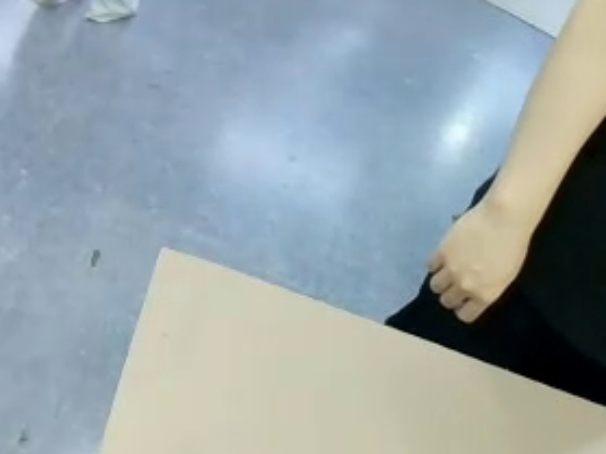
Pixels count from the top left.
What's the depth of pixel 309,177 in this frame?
2.03 metres

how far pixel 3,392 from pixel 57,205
0.46 metres

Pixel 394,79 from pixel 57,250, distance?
1.31 metres

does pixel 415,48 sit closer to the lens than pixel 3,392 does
No

